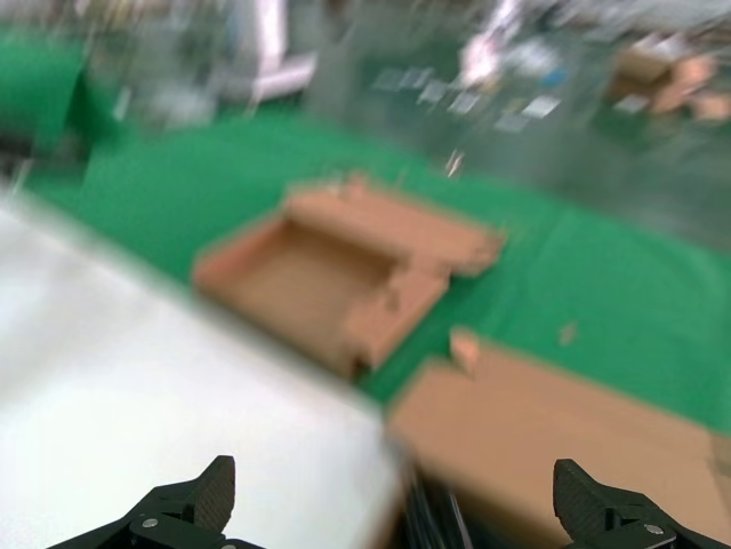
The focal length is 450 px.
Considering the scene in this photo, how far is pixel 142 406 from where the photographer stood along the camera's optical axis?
42.0 centimetres

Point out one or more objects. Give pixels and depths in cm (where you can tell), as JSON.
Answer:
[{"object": "holed box", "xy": [308, 275], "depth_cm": 60.9}, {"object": "cords", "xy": [457, 526]}]

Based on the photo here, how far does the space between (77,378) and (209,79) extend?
12.360 ft

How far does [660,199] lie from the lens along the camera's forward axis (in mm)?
2556

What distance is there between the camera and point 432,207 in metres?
0.778

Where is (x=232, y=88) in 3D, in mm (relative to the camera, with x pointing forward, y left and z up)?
(3235, 985, 1372)

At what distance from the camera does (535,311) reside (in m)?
0.587

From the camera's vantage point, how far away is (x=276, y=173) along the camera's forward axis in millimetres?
832

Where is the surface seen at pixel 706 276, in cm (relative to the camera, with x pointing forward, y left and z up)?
(67.3, -51.5, 0.2)

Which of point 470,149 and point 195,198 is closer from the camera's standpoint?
point 195,198

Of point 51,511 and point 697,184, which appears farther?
point 697,184

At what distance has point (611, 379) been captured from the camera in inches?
19.83

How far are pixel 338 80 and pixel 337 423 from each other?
3.847 metres

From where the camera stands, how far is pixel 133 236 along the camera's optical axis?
64.4 centimetres

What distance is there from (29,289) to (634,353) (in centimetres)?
73.7

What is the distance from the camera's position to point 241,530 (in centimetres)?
34.2

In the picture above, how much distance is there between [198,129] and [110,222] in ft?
1.208

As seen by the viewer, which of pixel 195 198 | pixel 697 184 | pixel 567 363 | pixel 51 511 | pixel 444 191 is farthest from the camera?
pixel 697 184
